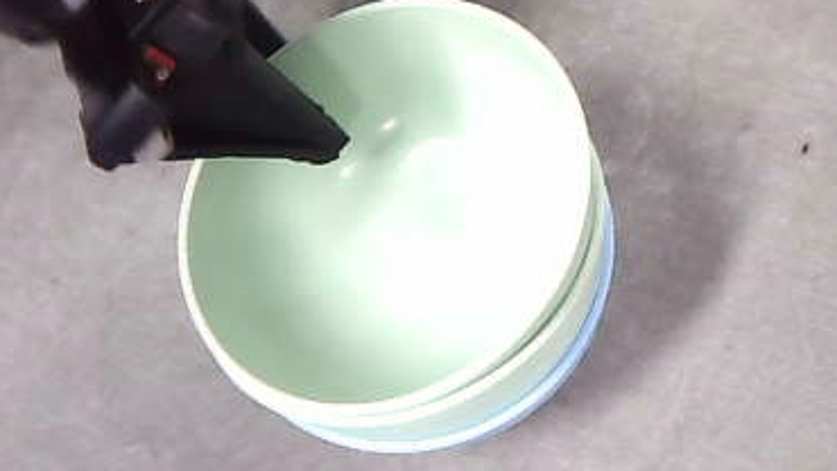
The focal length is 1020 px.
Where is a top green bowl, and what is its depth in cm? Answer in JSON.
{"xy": [360, 284], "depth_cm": 36.7}
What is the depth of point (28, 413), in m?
0.406
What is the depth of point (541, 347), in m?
0.305
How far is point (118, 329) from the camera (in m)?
0.412
